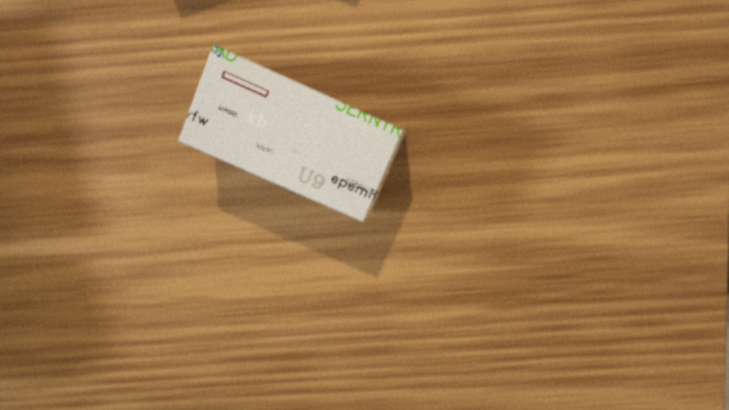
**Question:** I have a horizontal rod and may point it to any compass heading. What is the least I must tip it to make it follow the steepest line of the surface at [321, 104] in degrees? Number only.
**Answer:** 0

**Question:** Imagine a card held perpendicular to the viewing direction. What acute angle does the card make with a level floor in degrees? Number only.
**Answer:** 9

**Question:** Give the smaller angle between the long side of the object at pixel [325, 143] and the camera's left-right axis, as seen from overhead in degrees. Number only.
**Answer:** 23

